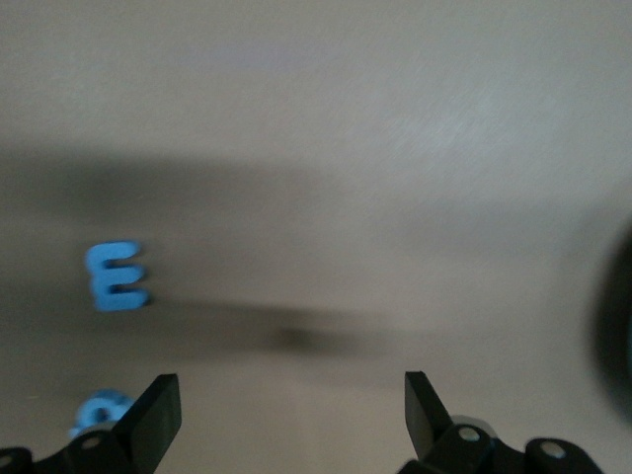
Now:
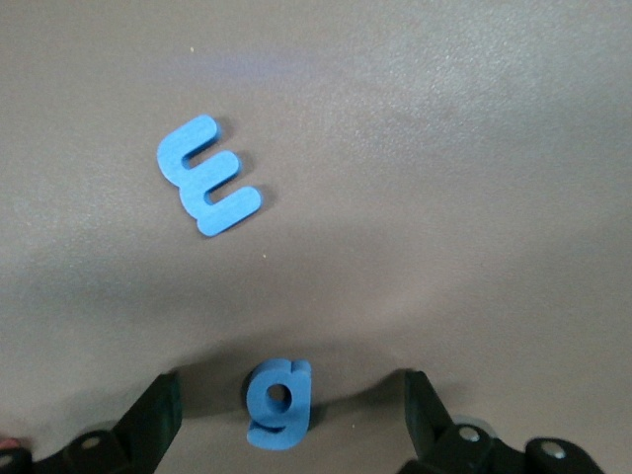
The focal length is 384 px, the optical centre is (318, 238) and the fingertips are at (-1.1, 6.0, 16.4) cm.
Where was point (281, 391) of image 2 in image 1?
[102, 414]
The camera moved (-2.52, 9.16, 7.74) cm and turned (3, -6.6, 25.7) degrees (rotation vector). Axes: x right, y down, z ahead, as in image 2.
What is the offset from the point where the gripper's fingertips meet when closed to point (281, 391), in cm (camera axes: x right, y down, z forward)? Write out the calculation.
Same point in image 1: (102, 414)
Lens distortion: small
Corrected for the turn = (102, 414) rotated by (-3, 6.6, -25.7) degrees = (248, 497)
Shift in y = 497 − 391 = 106 px
Pixels from centre = 497 − 238 = 259 px
Depth = (focal length × move down − pixels from centre × move ahead) ÷ shift = (384 × 9.16 − 259 × 7.74) ÷ 106 = (3517.44 − 2004.66) ÷ 106 = 1512.78 ÷ 106 = 14.3 cm
Right of the camera = (x − centre x) × depth ÷ focal length = (281 − 318) × 14.3 ÷ 384 = -1.4 cm
Down from the camera = (y − centre y) × depth ÷ focal length = (391 − 238) × 14.3 ÷ 384 = 5.7 cm
Offset = (right, down, depth) − fingertips = (-1.4, 5.7, 14.3) − (-1.1, 6.0, 16.4) = (-0.3, -0.3, -2.1) cm
Between the fingers? yes
